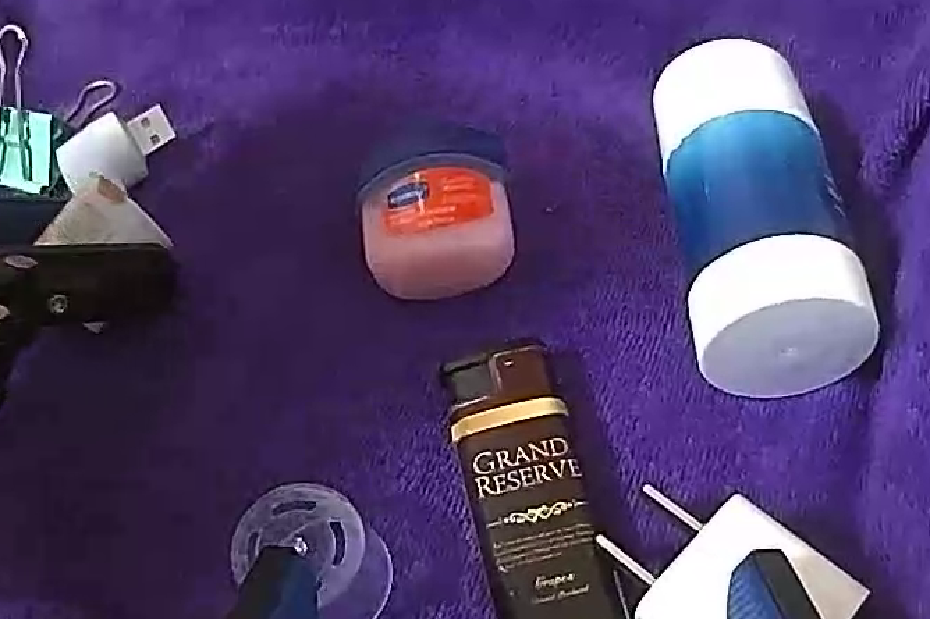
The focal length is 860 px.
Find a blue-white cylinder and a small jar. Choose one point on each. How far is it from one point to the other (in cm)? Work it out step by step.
Blue-white cylinder: at (780, 301), depth ≈ 14.4 cm
Small jar: at (432, 195), depth ≈ 18.7 cm
Offset in the image plane ≈ 7.0 cm
Depth offset = 18.7 - 14.4 = 4.3 cm
Distance = √(offset in the image plane² + depth offset²) = √(7.0² + 4.3²) = 8.2 cm
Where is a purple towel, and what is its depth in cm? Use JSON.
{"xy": [68, 527], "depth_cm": 17.6}
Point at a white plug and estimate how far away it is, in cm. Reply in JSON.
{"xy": [687, 603], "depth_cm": 12.7}
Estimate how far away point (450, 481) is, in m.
0.171
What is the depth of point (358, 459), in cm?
17.6
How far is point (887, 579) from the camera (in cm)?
12.6
